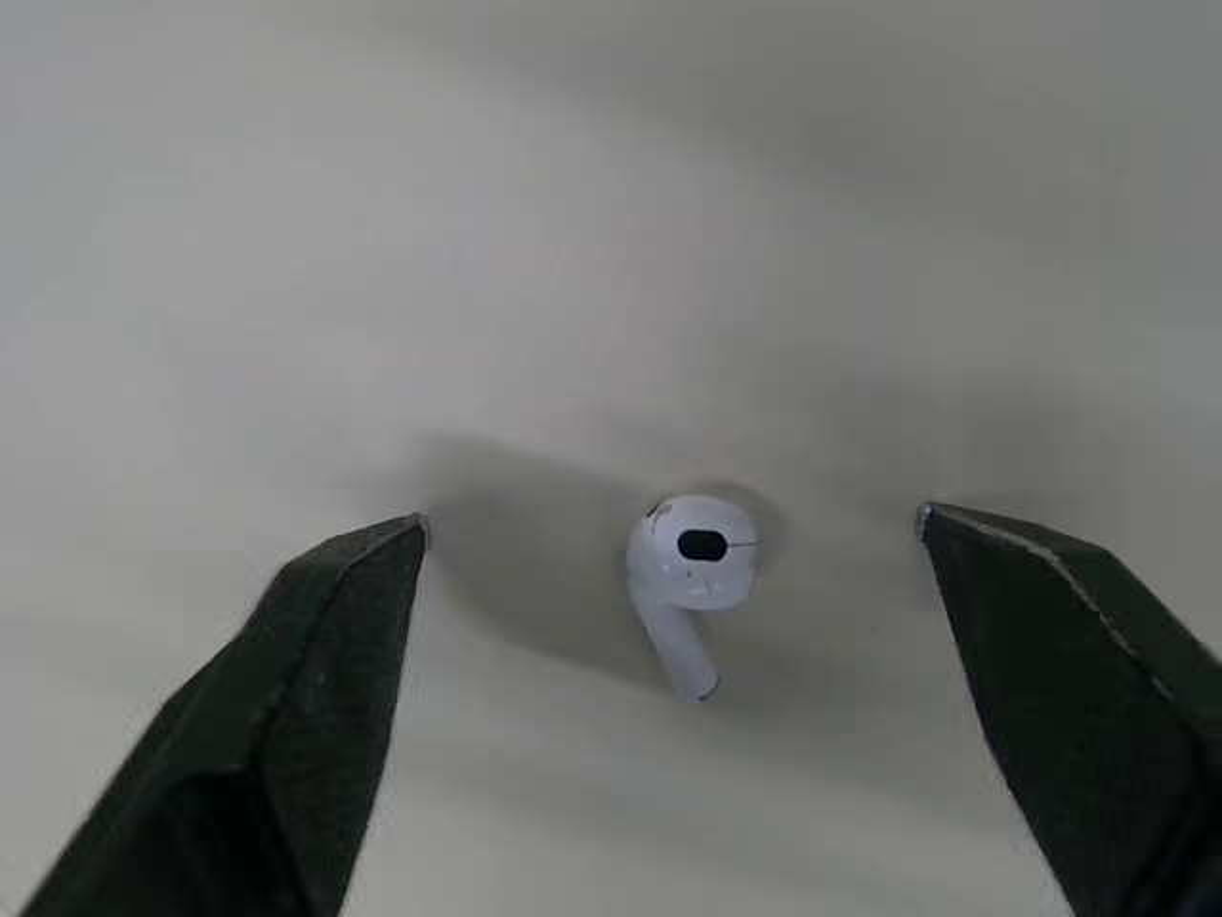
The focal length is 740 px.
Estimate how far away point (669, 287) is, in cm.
9.8
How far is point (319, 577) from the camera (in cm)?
7.4
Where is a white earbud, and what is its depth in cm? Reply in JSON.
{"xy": [694, 543], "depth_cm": 10.6}
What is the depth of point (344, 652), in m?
0.073
